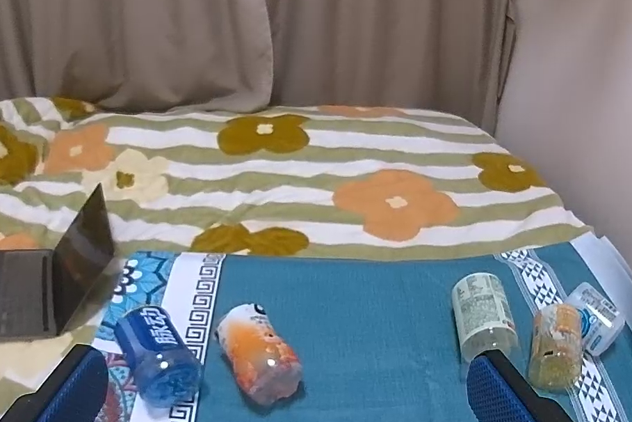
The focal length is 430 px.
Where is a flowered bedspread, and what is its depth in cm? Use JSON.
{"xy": [222, 177], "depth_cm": 106.6}
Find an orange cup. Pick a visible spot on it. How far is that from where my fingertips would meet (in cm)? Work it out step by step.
Where the fingertips would meet: pixel (287, 340), depth ≈ 13.1 cm
Orange cup: pixel (259, 361), depth ≈ 35.7 cm
Ahead = object depth - fingertip depth = 35.7 - 13.1 = 22.6 cm
Right of the fingertips ≈ -2.4 cm
Down from the fingertips ≈ 7.9 cm
Distance = sqrt(ahead^2 + right^2 + down^2) = sqrt(22.6^2 + (-2.4)^2 + 7.9^2) = 24.1 cm
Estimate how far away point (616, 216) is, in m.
0.909
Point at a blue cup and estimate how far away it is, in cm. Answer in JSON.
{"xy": [156, 355], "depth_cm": 34.9}
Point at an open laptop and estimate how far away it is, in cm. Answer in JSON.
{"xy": [29, 289], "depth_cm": 74.0}
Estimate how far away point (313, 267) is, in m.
0.538
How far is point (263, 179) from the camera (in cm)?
104.5
